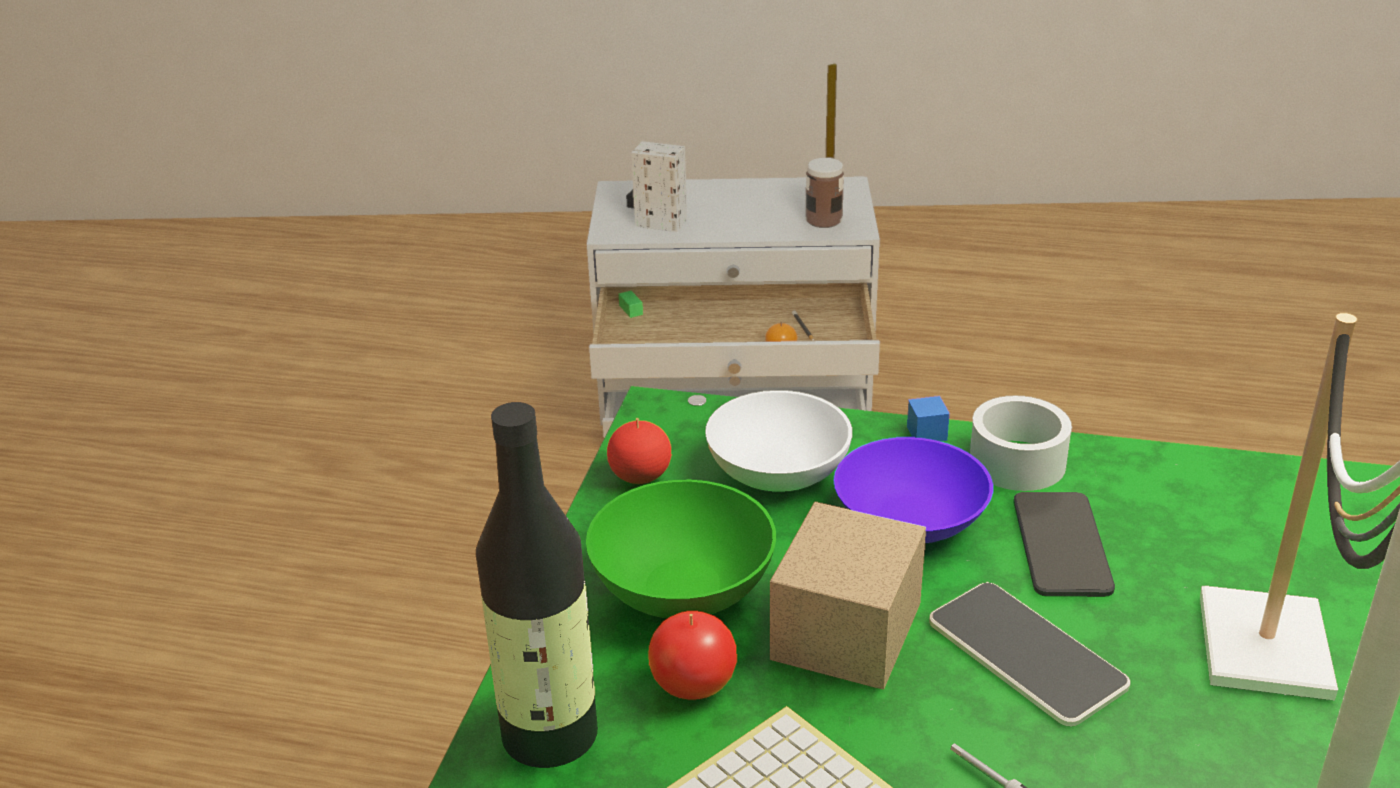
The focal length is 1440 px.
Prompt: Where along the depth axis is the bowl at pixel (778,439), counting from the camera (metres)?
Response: 1.45 m

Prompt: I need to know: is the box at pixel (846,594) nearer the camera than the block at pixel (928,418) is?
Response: Yes

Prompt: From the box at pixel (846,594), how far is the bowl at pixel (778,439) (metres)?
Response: 0.34 m

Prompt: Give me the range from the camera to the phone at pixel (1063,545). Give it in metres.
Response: 1.30 m

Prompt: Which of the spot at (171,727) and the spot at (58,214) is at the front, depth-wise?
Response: The spot at (171,727)

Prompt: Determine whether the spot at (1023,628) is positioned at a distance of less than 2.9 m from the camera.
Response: Yes

